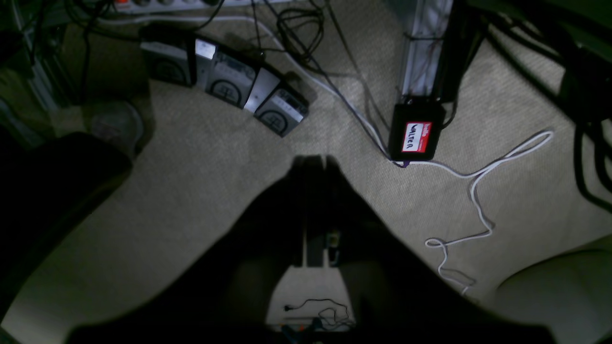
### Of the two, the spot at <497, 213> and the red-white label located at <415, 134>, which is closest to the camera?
The red-white label located at <415, 134> sits closer.

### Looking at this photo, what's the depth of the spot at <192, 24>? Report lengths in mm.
539 millimeters from the camera.

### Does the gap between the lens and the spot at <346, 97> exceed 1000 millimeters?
No.

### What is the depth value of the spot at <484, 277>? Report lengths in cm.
108.1 centimeters, roughly.

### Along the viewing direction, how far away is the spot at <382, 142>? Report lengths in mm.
Depth: 698 millimeters.

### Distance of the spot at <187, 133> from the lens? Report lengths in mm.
I'd estimate 707 millimeters.

